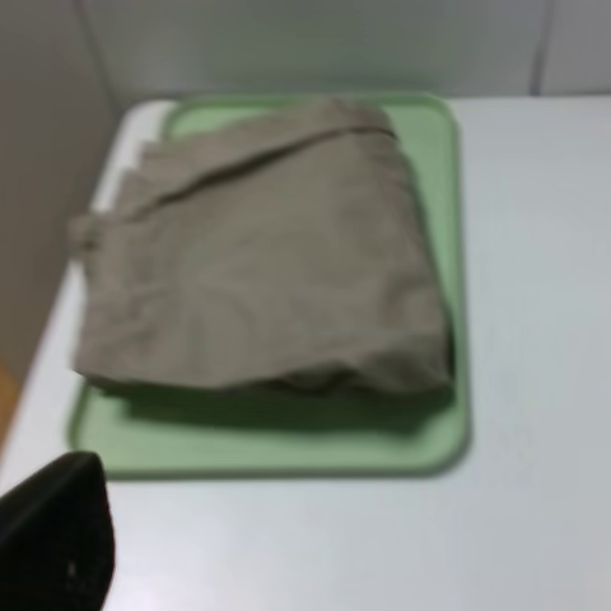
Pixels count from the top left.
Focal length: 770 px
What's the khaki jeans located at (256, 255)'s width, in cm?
Approx. 25.8 cm.
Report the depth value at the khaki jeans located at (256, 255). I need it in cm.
Approx. 56.0 cm.
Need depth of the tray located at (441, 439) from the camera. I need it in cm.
Approx. 50.2 cm.
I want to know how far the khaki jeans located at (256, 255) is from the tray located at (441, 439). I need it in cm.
Approx. 18.7 cm.
